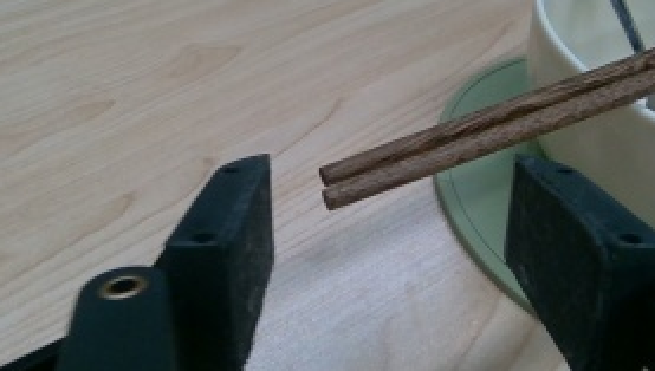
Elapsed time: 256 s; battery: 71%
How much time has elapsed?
256 s
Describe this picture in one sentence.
Two brown chopsticks reach in from the right between black gripper fingers, in front of a pale cup on a green round mat on a light tabletop.
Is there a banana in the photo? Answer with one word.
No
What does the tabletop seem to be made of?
It seems to be made of pale wood or a wood-look laminate.
How far back from the lens is the chopsticks seen at (597,88)?
12 cm.
